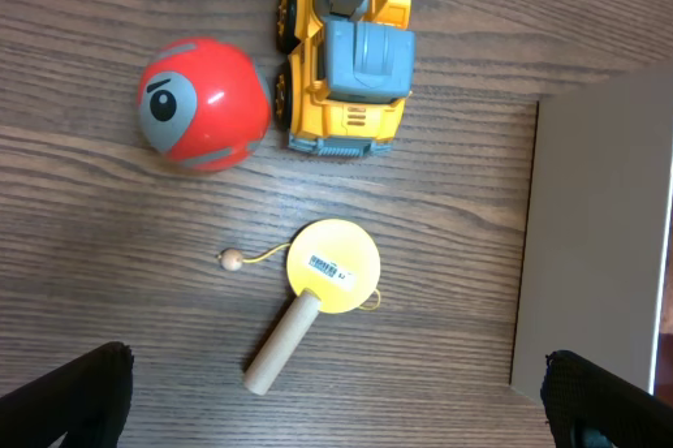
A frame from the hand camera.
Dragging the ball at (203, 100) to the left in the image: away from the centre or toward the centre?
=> Away from the centre.
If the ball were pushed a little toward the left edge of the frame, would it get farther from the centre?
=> Yes.
